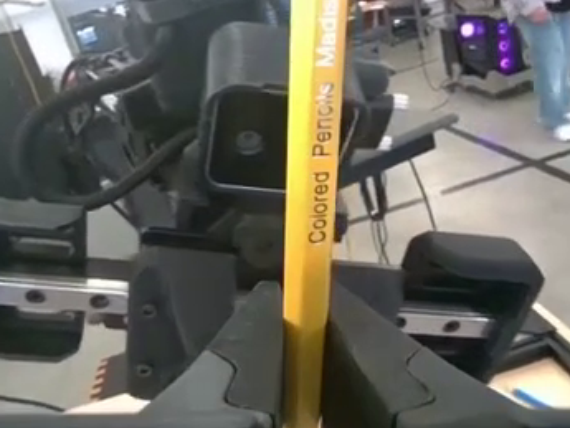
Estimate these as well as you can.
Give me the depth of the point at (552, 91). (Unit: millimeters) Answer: 3403mm.
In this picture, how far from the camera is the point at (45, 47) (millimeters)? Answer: 4209mm.
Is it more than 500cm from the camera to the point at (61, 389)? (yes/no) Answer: No.
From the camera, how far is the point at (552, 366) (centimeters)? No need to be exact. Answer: 61cm.
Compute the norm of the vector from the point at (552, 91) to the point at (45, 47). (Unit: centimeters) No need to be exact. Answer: 373cm.
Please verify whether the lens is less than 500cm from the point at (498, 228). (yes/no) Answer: Yes.
